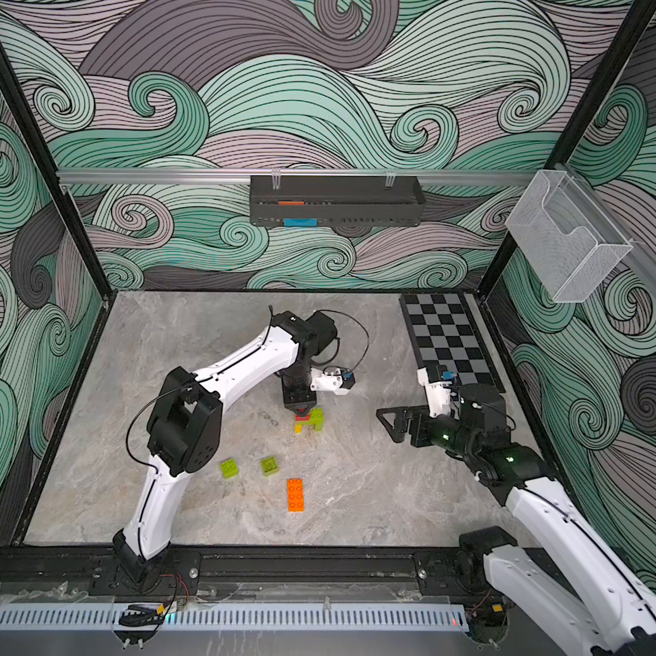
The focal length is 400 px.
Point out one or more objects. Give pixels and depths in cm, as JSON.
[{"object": "orange long lego brick", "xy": [296, 490], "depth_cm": 84.9}, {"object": "green hollow lego brick", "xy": [270, 466], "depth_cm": 87.0}, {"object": "small green studded lego brick", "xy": [229, 468], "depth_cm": 86.8}, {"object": "black base rail", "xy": [434, 572], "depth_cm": 74.1}]
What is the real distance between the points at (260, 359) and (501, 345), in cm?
88.8
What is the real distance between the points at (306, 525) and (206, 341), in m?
0.538
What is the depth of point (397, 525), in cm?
81.1
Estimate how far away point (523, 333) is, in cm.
108.9
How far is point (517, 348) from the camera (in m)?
1.119
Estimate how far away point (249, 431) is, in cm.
94.0
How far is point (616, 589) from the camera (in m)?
0.429
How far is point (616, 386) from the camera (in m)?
0.802
